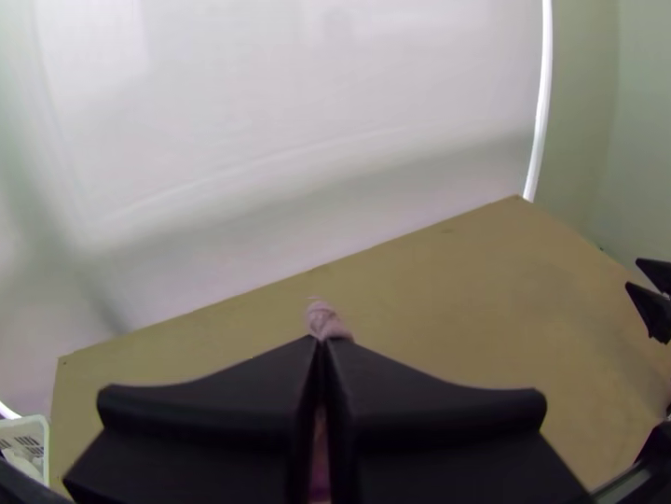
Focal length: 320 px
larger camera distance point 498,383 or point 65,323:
Point 65,323.
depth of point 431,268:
60.7 cm.
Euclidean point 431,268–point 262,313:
32.9 cm.
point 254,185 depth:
57.8 cm.
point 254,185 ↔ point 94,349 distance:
46.3 cm.
